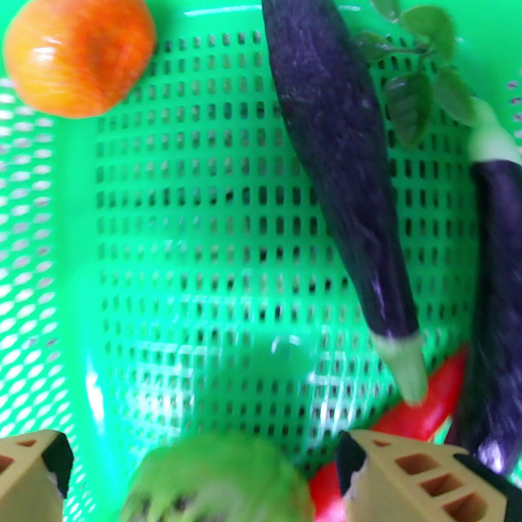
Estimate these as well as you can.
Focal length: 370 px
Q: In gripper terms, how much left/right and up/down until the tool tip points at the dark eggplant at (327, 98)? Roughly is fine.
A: 1 inch right and 3 inches up
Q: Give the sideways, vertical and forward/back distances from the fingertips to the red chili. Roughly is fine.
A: 3 inches right, 1 inch down and 0 inches forward
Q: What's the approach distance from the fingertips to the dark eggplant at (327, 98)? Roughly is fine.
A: 2 inches
